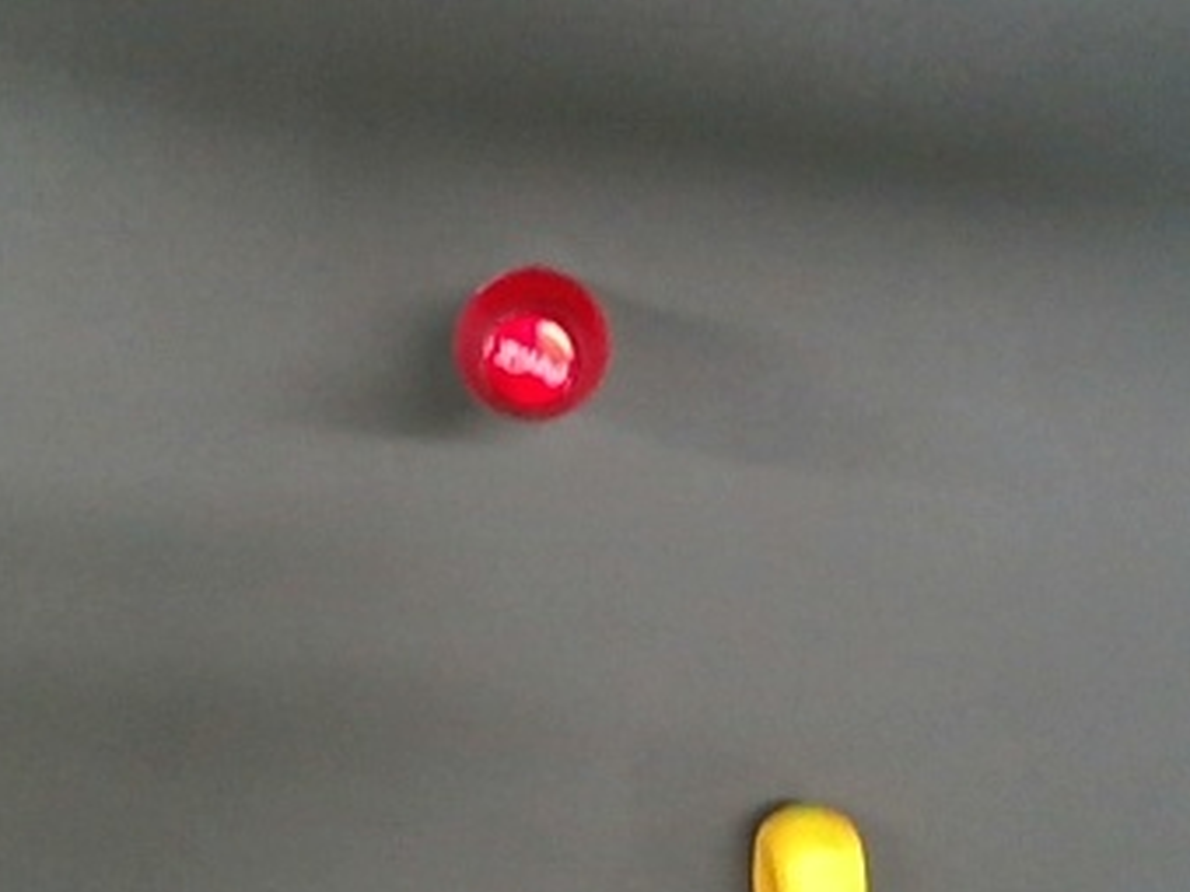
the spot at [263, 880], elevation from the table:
0 mm
